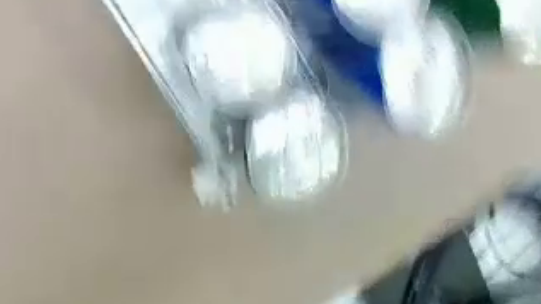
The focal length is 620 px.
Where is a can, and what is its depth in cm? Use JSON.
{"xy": [296, 142], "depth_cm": 29.8}
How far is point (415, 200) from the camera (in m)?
0.457
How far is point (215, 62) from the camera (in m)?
0.280
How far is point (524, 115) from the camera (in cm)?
45.5
